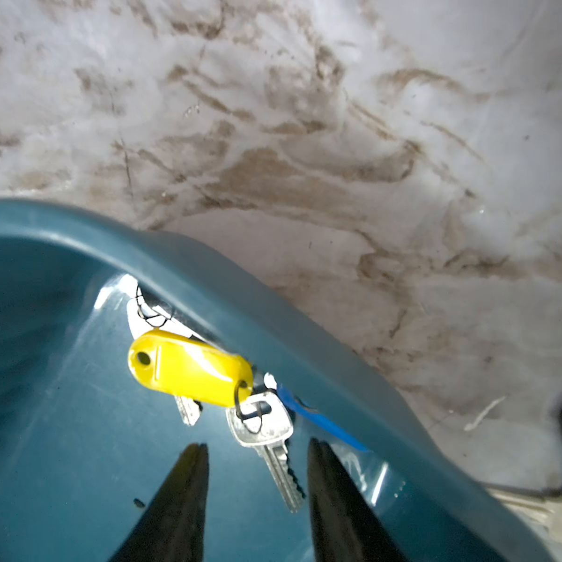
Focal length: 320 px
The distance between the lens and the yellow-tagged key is 0.116 m.
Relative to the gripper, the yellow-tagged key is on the left.
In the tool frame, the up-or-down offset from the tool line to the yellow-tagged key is 0.010 m up.
